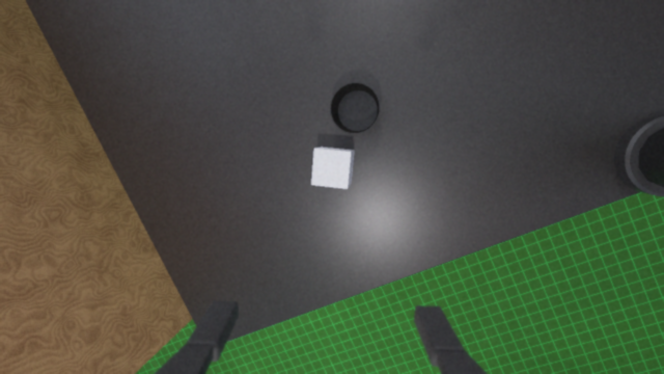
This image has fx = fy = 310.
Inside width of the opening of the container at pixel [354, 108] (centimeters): 5.7
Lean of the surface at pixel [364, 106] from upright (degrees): 90
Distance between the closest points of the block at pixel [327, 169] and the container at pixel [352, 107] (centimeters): 2.1
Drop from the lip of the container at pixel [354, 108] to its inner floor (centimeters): 3.7
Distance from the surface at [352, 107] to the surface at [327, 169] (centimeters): 9.0
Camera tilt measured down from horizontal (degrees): 77
